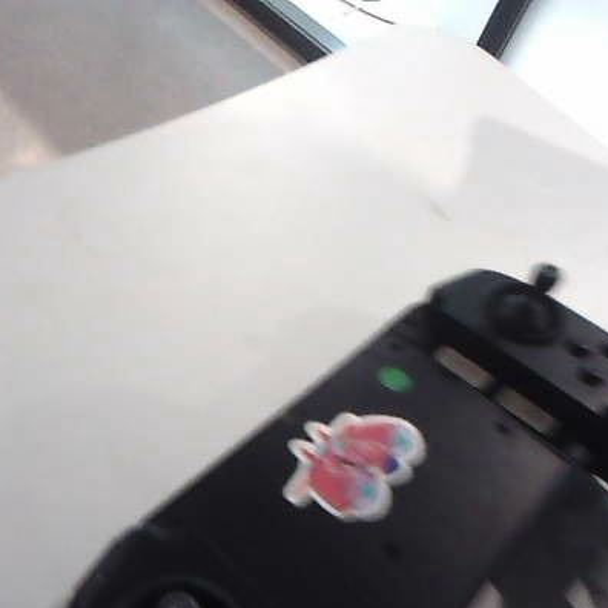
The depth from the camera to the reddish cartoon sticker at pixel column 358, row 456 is 22.4 centimetres.
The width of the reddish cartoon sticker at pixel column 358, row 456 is 3.8 centimetres.
